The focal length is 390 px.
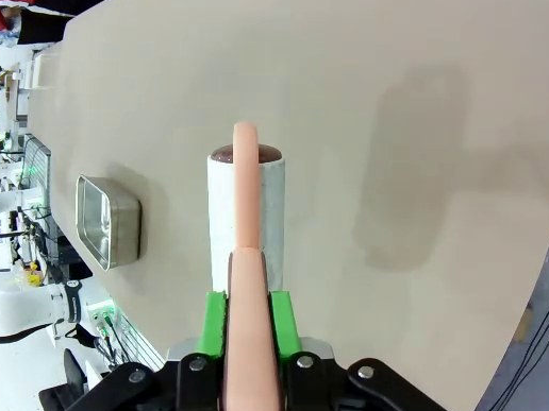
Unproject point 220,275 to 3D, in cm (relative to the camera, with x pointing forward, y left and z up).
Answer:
(20.4, 2.9, -3.8)

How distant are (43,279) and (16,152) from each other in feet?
5.55

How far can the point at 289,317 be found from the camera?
12.7cm

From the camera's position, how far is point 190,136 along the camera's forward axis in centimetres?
46.7

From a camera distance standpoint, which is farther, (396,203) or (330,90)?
(330,90)

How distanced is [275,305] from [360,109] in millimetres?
209

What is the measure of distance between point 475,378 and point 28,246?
2.78m

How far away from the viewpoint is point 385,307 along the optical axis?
11.41 inches

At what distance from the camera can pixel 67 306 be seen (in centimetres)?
95.7

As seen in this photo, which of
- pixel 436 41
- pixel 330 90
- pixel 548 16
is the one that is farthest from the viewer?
pixel 330 90

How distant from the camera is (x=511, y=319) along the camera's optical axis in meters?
0.22

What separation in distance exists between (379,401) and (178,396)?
5.2 centimetres

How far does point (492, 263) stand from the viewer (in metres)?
0.23

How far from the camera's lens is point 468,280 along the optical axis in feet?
0.79

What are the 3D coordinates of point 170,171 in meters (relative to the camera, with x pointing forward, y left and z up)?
(0.508, 0.140, 0.047)

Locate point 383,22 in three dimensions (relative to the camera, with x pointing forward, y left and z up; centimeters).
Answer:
(27.3, -8.6, 14.4)

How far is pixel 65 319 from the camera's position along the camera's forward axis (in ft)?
3.17

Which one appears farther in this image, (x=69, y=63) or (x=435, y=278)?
(x=69, y=63)

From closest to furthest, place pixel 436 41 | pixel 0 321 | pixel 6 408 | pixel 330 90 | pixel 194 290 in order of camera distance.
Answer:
pixel 436 41
pixel 330 90
pixel 194 290
pixel 0 321
pixel 6 408

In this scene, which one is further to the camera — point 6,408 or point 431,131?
point 6,408

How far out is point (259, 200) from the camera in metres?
0.17

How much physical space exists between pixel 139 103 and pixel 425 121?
454mm

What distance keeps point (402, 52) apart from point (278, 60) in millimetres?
131
